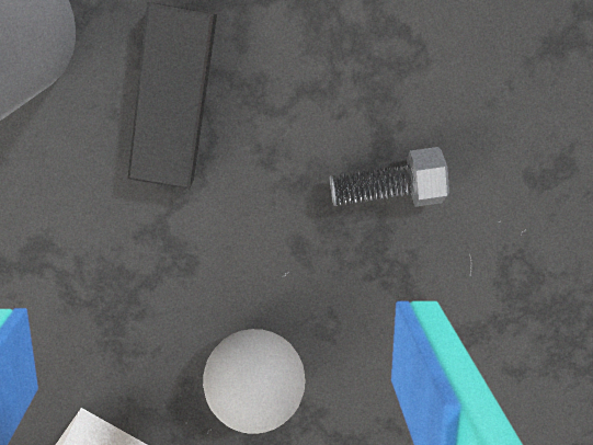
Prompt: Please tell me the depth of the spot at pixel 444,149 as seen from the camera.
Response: It's 10.0 inches away.

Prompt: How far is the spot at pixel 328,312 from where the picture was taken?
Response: Approximately 10.8 inches.

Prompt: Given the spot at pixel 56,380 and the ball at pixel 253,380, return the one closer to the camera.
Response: The ball at pixel 253,380.

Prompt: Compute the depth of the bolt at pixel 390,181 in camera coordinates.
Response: Close to 9.5 inches.

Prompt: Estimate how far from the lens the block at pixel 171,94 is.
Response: It's roughly 9.0 inches from the lens.

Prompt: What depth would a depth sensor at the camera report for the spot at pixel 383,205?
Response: About 10.2 inches from the camera.

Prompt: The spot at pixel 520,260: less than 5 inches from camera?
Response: no

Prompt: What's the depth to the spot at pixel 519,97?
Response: Maybe 9.8 inches.

